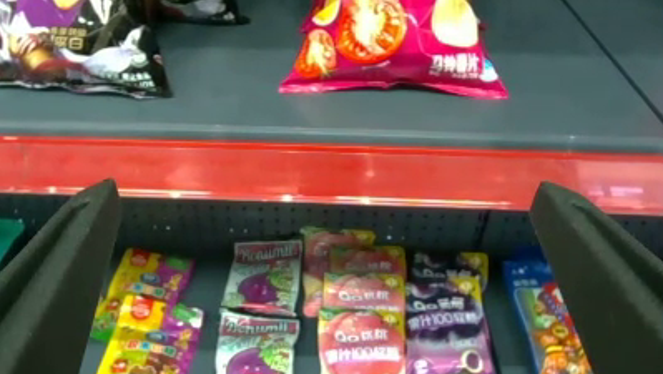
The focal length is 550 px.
Q: What's the distance to the point at (216, 288) from the camera position, in mm?
A: The point at (216, 288) sits 788 mm from the camera.
Q: What's the distance to the point at (376, 261) from the camera position, in mm?
A: The point at (376, 261) sits 812 mm from the camera.
Q: What's the distance to the point at (314, 82) from the camera position, in mm?
A: The point at (314, 82) sits 424 mm from the camera.
Q: What's the distance to the point at (32, 95) from the camera position, in mm?
A: The point at (32, 95) sits 412 mm from the camera.
Q: What's the distance to the point at (162, 263) from the camera position, in mm?
A: The point at (162, 263) sits 813 mm from the camera.
Q: What's the distance to the point at (389, 263) from the camera position, in mm?
A: The point at (389, 263) sits 811 mm from the camera.
Q: The point at (326, 45) — depth, in mm?
A: The distance from the camera to the point at (326, 45) comes out to 415 mm.
Q: Distance, the point at (314, 82) to the point at (216, 288), in mm?
A: Straight-line distance, the point at (314, 82) to the point at (216, 288): 457 mm.
